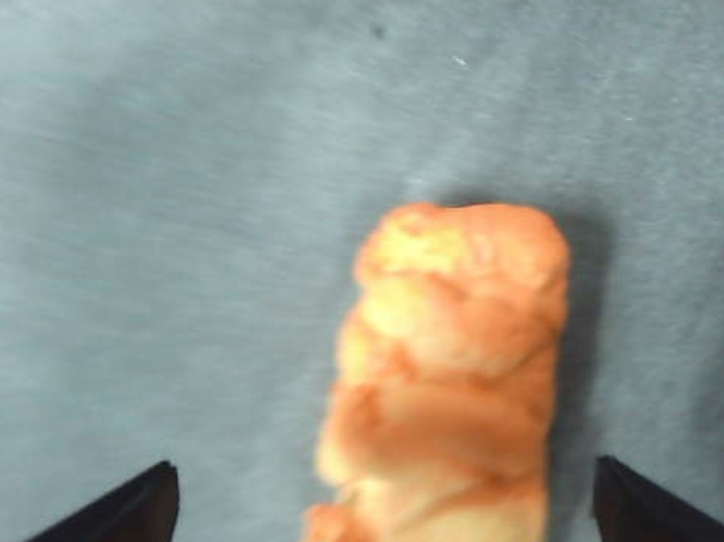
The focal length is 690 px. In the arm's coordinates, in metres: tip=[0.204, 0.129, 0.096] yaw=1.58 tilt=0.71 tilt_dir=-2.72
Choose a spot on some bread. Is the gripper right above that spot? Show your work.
Bread: at (441, 418)
Where the gripper would land: (443, 487)
Error right in the picture ≈ 0.000 m
Error up in the picture ≈ 0.016 m
Picture right, in the arm's axes = (cos(yaw), sin(yaw)) = (cos(1.58), sin(1.58)) = (-0.009, 1.000)
Picture up, in the arm's axes = (-sin(yaw), cos(yaw)) = (-1.000, -0.009)
Move = error right · picture right + error up · picture up = 0.000 · (-0.009, 1.000) + 0.016 · (-1.000, -0.009) = (-0.016, 0.000) m
New position = tip + move = (0.204, 0.129) + (-0.016, 0.000) = (0.188, 0.129) m
Length of the move = √((-0.016)² + 0.000²) = 0.016 m
Lined up (within 0.02 m)? 0.016 < 0.02, so yes
